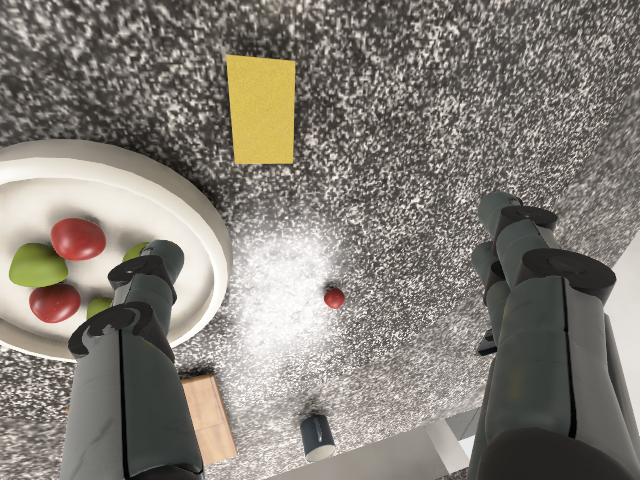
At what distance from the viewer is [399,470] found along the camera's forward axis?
8.149ft

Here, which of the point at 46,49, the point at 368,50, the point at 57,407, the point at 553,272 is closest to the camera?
the point at 553,272

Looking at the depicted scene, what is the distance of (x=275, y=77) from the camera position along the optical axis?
1.265 ft

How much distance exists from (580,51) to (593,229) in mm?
555

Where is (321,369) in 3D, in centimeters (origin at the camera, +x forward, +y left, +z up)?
(81.7, -0.4, -37.6)

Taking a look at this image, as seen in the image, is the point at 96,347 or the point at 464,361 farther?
the point at 464,361

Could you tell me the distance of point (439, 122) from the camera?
1.710ft

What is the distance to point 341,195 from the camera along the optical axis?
0.542m

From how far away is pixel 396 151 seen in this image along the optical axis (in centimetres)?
52.7

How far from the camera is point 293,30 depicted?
389mm

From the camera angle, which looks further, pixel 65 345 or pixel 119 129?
pixel 65 345

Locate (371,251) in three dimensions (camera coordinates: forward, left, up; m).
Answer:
(0.637, -0.117, -0.026)

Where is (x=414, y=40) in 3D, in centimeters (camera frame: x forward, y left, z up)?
(43.8, -14.7, 31.1)

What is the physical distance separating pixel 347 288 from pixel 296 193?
11.06 inches

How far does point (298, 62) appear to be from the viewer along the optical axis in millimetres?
410

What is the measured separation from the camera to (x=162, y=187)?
1.214ft

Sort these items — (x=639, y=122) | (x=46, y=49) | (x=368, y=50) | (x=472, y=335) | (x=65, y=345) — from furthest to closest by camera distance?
(x=472, y=335), (x=639, y=122), (x=65, y=345), (x=368, y=50), (x=46, y=49)

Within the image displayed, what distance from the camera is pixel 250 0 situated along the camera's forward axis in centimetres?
36.1

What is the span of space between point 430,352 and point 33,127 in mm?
1074

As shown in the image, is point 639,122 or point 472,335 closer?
point 639,122

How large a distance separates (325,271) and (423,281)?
287 millimetres

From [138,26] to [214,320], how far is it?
0.512m

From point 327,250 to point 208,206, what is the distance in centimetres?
26.1
